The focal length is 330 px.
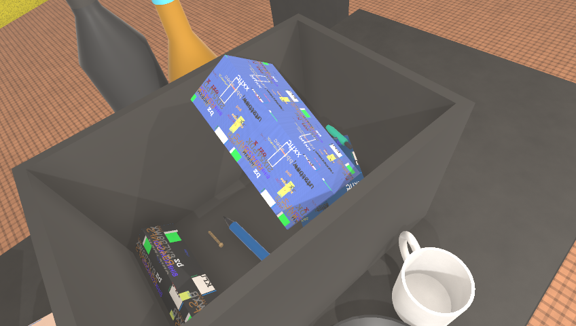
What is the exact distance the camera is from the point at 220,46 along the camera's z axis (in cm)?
208.2

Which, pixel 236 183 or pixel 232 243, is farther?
pixel 236 183

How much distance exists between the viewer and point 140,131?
0.383 metres

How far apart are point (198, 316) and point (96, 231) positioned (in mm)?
254

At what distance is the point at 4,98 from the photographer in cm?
202.1

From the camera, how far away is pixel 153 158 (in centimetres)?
41.8

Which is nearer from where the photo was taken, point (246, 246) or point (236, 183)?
point (246, 246)

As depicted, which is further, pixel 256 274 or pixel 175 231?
pixel 175 231

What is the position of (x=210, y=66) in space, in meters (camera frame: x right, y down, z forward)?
(-0.094, -0.117, 0.395)

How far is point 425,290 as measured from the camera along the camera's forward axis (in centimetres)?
41.3

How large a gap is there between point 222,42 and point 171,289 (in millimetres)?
1968

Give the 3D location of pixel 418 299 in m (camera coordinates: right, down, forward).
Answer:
(0.164, 0.171, 0.407)

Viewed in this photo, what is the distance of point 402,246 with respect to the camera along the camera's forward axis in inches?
16.57

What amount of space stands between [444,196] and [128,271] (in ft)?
1.496

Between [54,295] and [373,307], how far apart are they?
0.339 metres

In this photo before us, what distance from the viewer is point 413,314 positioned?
0.359 m

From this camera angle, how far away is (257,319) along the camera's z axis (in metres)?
0.270
